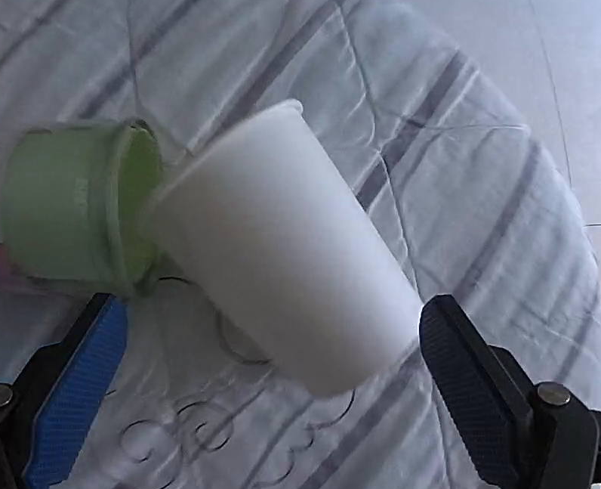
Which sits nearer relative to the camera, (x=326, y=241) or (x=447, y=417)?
(x=326, y=241)

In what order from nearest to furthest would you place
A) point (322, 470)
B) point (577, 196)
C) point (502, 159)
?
point (322, 470) < point (502, 159) < point (577, 196)

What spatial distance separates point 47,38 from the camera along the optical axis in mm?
207

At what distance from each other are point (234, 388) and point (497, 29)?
1132mm

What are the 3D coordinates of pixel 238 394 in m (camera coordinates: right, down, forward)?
(-0.025, 0.063, 0.189)

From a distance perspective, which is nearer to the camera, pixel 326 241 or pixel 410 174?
pixel 326 241

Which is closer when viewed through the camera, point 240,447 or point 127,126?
point 127,126

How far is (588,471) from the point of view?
5.8 cm

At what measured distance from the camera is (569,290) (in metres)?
0.200

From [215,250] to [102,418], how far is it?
106 millimetres

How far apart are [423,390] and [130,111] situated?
0.604 feet

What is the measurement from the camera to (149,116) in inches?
8.01

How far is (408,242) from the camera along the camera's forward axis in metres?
0.200

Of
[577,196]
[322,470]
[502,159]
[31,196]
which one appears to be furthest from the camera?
[577,196]

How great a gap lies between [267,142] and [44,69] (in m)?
0.153

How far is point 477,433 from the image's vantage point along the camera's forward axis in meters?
0.085

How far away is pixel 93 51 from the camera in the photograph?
207 millimetres

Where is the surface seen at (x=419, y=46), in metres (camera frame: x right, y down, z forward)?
(0.062, -0.098, 0.215)

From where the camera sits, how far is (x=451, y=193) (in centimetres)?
20.3

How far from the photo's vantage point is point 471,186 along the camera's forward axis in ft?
0.669

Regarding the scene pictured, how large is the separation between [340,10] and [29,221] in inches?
6.96

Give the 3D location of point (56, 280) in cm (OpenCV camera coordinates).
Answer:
(-8.7, 1.5, 15.2)

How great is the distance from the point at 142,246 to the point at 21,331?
8.8 cm
